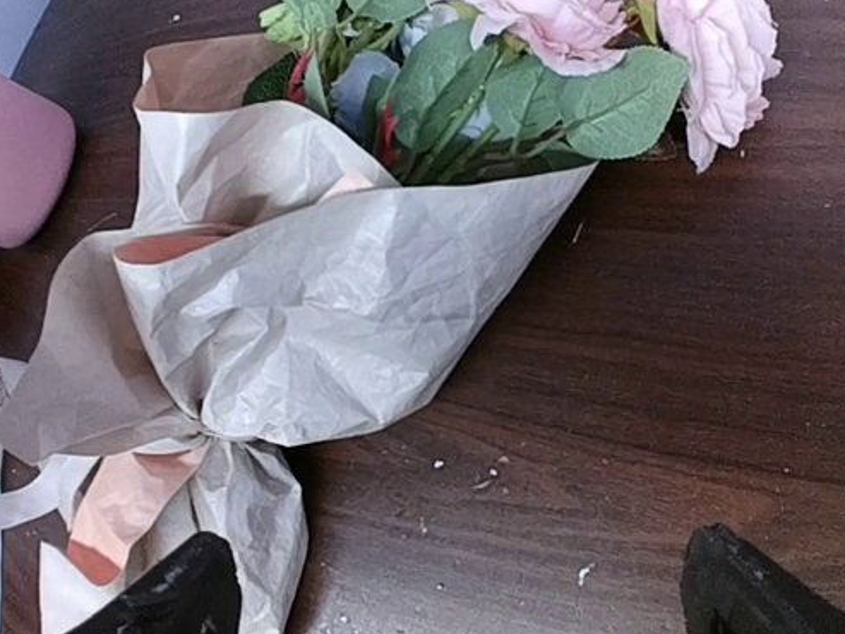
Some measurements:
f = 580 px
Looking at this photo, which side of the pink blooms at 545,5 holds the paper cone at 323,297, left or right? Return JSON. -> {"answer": "left"}
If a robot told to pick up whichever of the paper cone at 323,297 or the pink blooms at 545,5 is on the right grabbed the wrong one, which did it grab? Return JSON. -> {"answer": "the paper cone"}
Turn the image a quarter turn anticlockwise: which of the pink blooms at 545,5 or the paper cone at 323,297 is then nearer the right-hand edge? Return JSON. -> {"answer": "the paper cone"}
